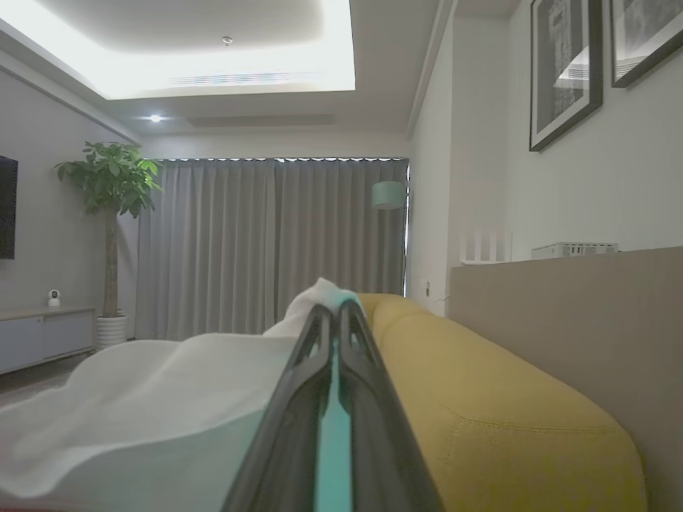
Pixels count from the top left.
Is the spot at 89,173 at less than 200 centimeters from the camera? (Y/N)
N

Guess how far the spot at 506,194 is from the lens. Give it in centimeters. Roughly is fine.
180

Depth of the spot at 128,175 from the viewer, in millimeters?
3236

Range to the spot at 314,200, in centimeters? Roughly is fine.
393

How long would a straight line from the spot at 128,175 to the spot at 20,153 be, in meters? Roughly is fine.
0.80

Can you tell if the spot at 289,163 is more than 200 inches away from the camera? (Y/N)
N

